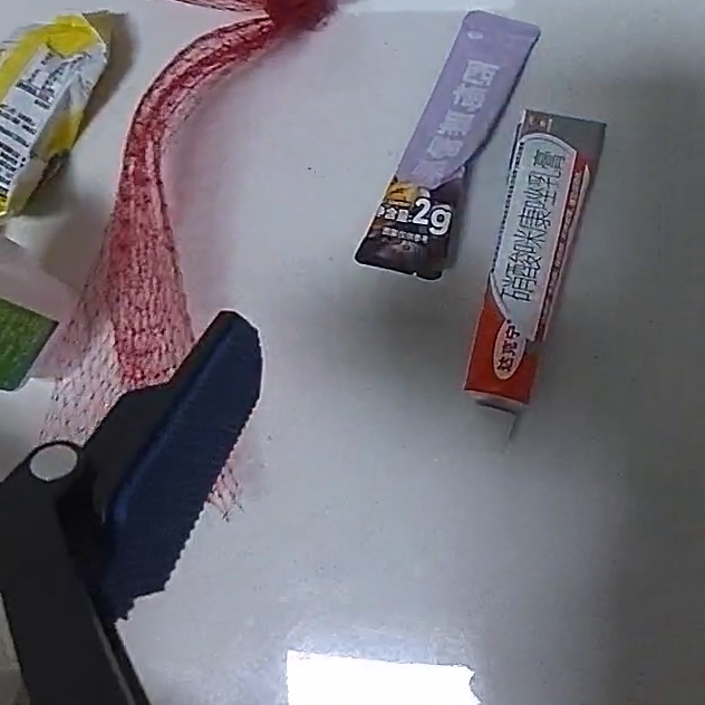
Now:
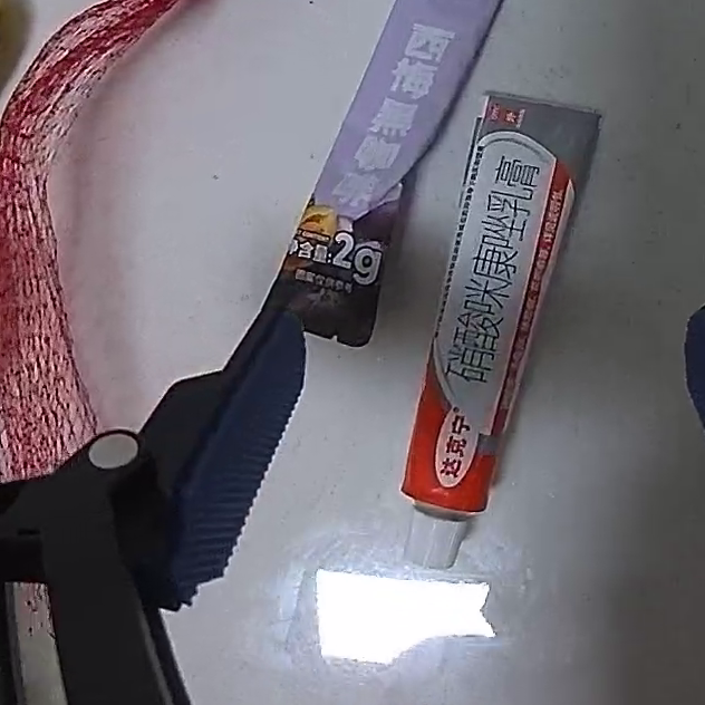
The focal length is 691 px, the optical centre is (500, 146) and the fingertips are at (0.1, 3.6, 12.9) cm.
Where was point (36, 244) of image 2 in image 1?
[154, 210]
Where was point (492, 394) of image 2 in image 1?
[535, 310]
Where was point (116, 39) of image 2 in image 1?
[229, 59]
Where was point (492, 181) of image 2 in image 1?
[531, 164]
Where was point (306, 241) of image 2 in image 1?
[391, 207]
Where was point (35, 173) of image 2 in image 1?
[153, 157]
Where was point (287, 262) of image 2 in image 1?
[375, 223]
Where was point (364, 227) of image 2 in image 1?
[437, 195]
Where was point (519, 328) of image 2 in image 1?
[554, 264]
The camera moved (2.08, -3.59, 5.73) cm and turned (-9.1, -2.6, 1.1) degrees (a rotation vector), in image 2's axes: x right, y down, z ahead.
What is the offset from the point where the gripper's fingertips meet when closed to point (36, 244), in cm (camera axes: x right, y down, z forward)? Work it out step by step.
In image 1: (154, 210)
Lens distortion: too large to triangulate
Depth ~ 15.1 cm
Right of the camera ~ -12.3 cm
Down from the camera ~ 2.6 cm
From the fingertips = (right, down, depth) - fingertips = (-12.3, 2.6, 15.1) - (0.1, 3.6, 12.9) = (-12.4, -1.0, 2.2) cm
Between the fingers? no
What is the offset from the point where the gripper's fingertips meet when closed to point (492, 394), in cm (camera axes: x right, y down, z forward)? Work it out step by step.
In image 1: (535, 310)
Lens distortion: small
With the camera's turn undone = (535, 310) rotated by (9.1, 2.6, -1.1) degrees = (567, 197)
Disparity in y = 197 - 394 = -197 px
Pixels from centre = 197 - 146 = 51 px
Depth = (focal length * move down - pixels from centre * move ahead) / disparity = (691 * (-3.59) - 51 * 5.73) / (-197) = (-2480.69 - 292.23) / (-197) = -2772.92 / (-197) = 14.1 cm
Right of the camera ~ -0.2 cm
Down from the camera ~ 5.3 cm
From the fingertips = (right, down, depth) - fingertips = (-0.2, 5.3, 14.1) - (0.1, 3.6, 12.9) = (-0.3, 1.7, 1.2) cm
Between the fingers? no
